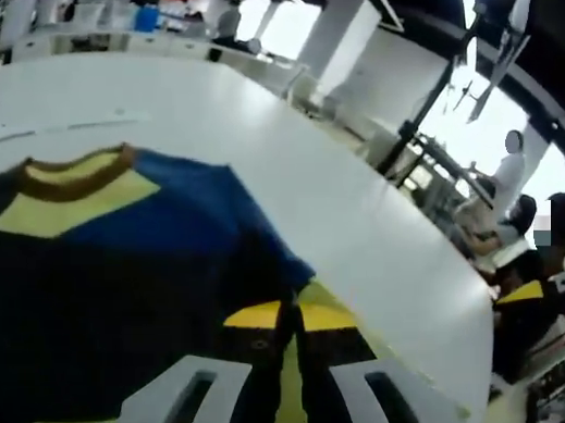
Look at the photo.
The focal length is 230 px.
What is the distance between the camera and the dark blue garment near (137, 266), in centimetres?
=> Roughly 12.0 cm from the viewpoint.
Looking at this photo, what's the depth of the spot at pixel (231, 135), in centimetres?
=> 32.0 cm or so.
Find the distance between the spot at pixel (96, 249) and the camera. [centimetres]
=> That's 11.1 cm.
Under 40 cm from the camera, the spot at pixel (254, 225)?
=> Yes
